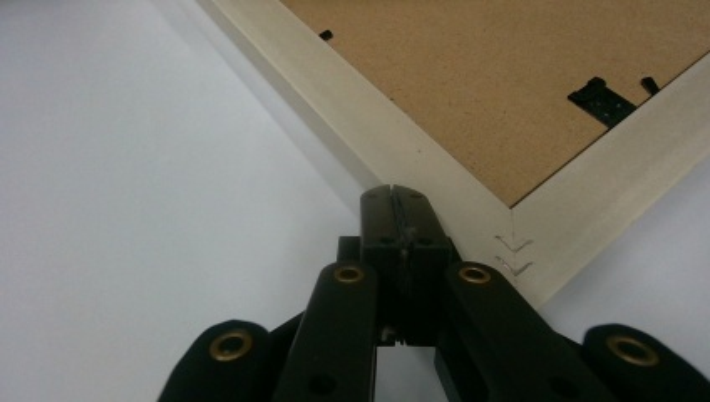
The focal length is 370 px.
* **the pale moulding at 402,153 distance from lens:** 4.6 inches
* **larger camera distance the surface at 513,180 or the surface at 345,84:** The surface at 345,84
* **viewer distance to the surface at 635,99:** 5.1 inches
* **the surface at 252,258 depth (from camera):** 4.8 inches
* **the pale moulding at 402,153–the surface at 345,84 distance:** 1.6 inches
